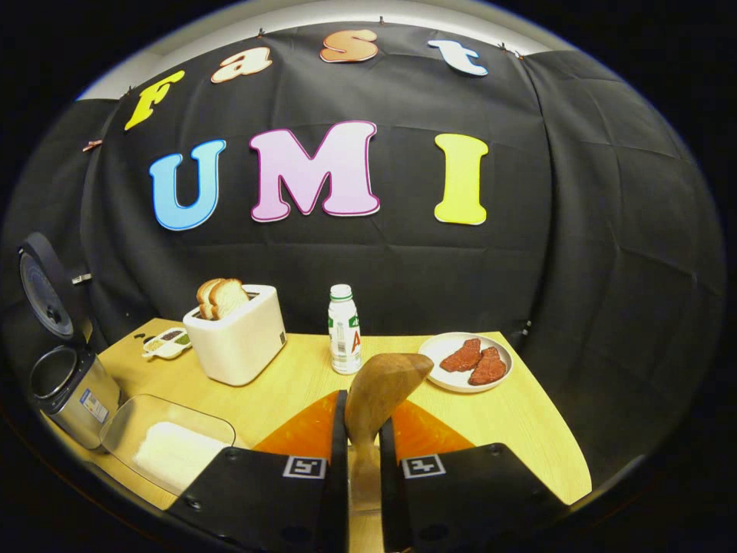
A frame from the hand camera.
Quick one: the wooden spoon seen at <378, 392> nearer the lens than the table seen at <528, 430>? Yes.
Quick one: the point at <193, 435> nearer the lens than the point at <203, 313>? Yes.
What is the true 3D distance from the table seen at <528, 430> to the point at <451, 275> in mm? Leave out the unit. 522
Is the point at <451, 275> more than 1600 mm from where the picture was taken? No.
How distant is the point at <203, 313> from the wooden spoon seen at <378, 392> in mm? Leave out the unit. 454
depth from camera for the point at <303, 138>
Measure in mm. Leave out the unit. 576
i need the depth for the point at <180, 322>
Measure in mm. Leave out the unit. 663
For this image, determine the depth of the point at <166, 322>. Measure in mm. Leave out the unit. 647
